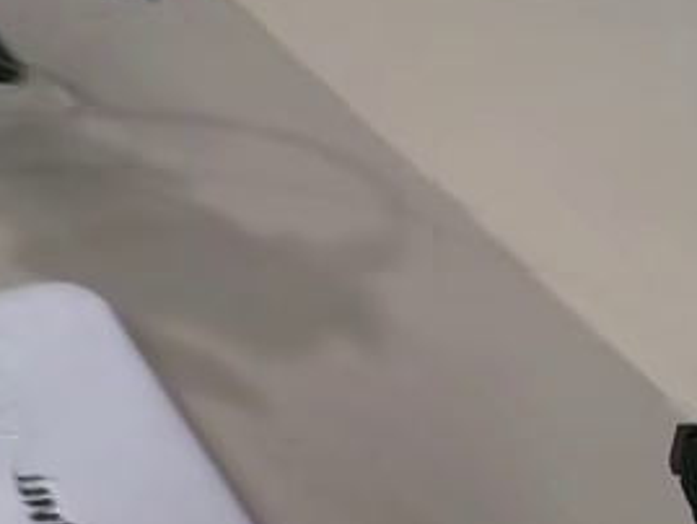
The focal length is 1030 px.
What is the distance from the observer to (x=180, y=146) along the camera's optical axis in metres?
0.435

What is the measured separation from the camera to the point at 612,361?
0.354m

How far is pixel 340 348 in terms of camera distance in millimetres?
334

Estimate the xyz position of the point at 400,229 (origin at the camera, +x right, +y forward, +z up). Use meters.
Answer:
(0.019, 0.404, 0.012)

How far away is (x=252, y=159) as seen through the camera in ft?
1.421

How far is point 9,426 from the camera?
275 mm

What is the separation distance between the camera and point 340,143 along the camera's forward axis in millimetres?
454

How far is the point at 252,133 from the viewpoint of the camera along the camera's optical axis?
1.483 ft

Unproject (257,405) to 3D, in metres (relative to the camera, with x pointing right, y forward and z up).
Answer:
(-0.027, 0.302, -0.043)

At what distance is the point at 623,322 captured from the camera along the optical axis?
1.237 ft

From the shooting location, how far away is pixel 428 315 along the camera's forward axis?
1.178ft
